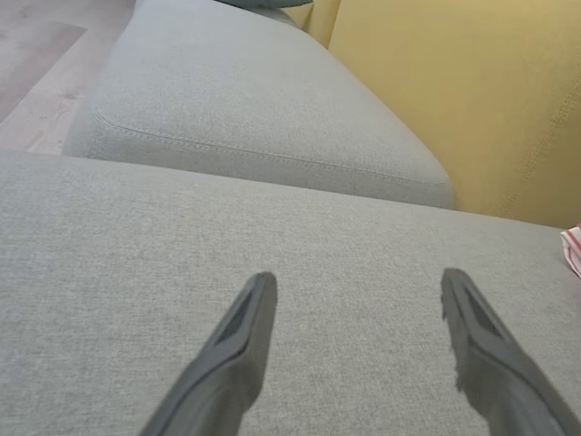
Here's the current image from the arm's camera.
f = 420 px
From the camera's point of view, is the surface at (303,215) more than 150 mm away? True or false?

true

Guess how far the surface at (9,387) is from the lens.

Somewhere near 176 mm.

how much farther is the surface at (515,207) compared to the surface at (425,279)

It's 336 mm farther away.

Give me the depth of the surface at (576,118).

Close to 558 mm.

